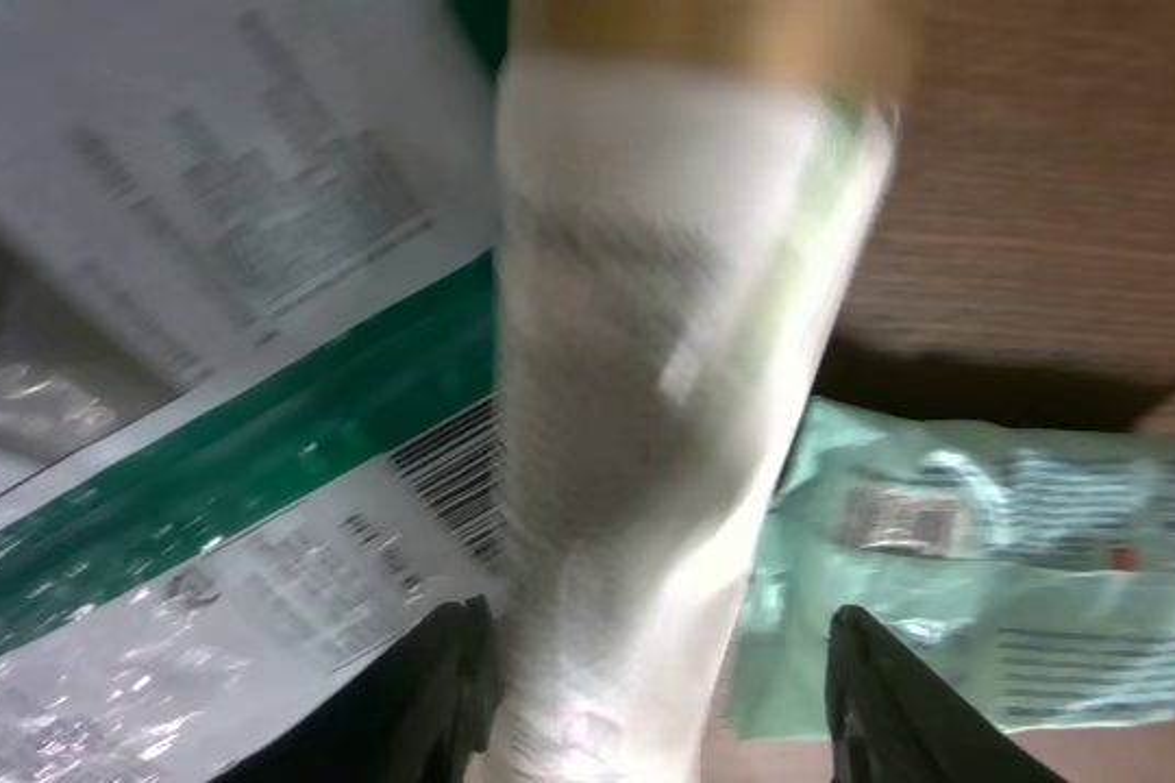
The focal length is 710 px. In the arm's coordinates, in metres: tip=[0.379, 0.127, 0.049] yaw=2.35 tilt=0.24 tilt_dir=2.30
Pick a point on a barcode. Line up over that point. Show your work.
Barcode: at (444, 460)
Where the gripper would land: (620, 592)
Error right in the picture ≈ -0.024 m
Error up in the picture ≈ 0.010 m
Picture right, in the arm's axes = (cos(yaw), sin(yaw)) = (cos(2.35), sin(2.35)) = (-0.703, 0.711)
Picture up, in the arm's axes = (-sin(yaw), cos(yaw)) = (-0.711, -0.703)
Move = error right · picture right + error up · picture up = -0.024 · (-0.703, 0.711) + 0.010 · (-0.711, -0.703) = (0.010, -0.024) m
New position = tip + move = (0.379, 0.127) + (0.010, -0.024) = (0.389, 0.103) m
Length of the move = √(0.010² + (-0.024)²) = 0.026 m
Lined up before moving (within 0.02 m)? 0.026 ≥ 0.02, so no
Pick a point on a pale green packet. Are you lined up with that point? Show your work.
Pale green packet: at (1025, 542)
Where the gripper would land: (620, 592)
Error right in the picture ≈ 0.089 m
Error up in the picture ≈ -0.019 m (as if seen from straight overhead; perspective puts the point's pixel above the landing spot)
Picture right, in the arm's axes = (cos(yaw), sin(yaw)) = (cos(2.35), sin(2.35)) = (-0.703, 0.711)
Picture up, in the arm's axes = (-sin(yaw), cos(yaw)) = (-0.711, -0.703)
Move = error right · picture right + error up · picture up = 0.089 · (-0.703, 0.711) + (-0.019) · (-0.711, -0.703) = (-0.049, 0.077) m
New position = tip + move = (0.379, 0.127) + (-0.049, 0.077) = (0.330, 0.204) m
Length of the move = √((-0.049)² + 0.077²) = 0.091 m
Lined up (within 0.02 m)? 0.091 ≥ 0.02, so no
